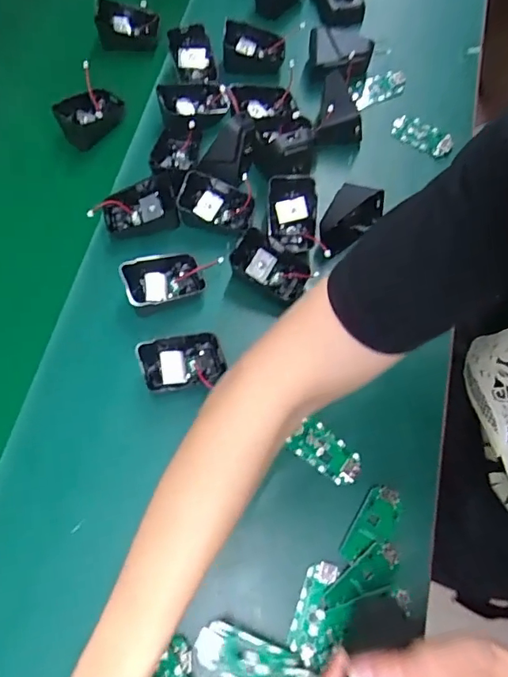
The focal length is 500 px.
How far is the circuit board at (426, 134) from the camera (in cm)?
52.9
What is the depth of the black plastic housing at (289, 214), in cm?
46.6
